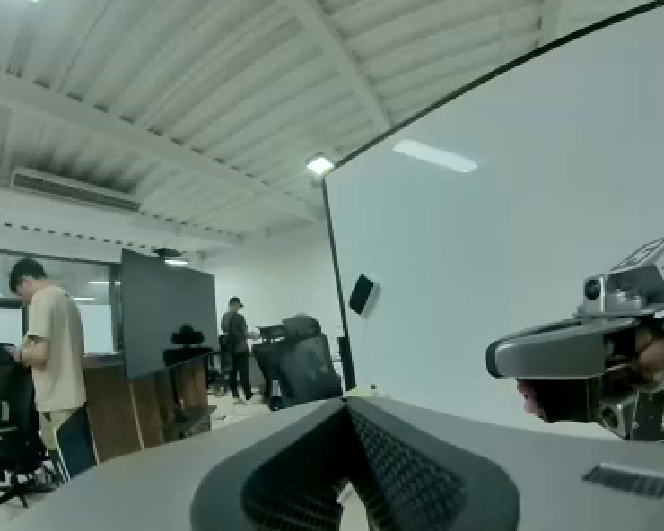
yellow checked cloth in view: No.
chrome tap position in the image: No chrome tap in this image.
